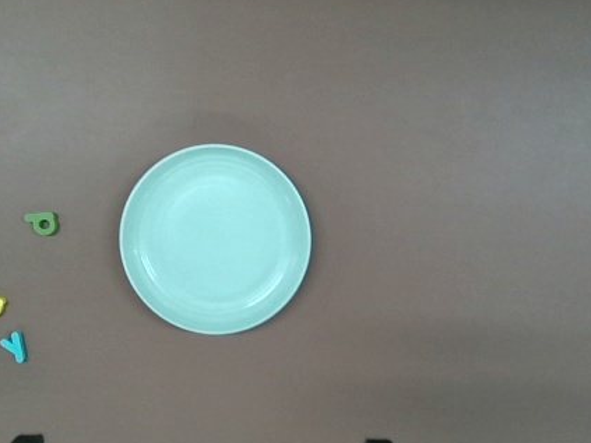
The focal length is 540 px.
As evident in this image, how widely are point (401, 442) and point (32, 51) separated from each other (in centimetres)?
59.0

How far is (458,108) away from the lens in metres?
0.598

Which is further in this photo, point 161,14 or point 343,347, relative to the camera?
point 343,347

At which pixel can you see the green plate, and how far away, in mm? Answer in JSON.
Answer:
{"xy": [217, 239], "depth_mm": 579}

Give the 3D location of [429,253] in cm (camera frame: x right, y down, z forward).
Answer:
(14.5, 3.6, 60.5)

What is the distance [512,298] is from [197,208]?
360 mm

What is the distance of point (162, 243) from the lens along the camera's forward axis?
0.573m

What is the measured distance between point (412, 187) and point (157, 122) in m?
0.282

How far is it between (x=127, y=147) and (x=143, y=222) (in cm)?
8.2

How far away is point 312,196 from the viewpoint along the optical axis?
0.589m

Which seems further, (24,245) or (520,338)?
(520,338)

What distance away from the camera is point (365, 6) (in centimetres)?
58.3

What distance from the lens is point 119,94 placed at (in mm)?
565

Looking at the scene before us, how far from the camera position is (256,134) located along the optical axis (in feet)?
1.904

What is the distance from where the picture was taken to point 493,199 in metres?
0.607

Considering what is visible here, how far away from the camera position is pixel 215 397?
0.593 metres

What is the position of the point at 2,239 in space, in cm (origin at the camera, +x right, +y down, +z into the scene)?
(-32.0, 1.9, 56.2)
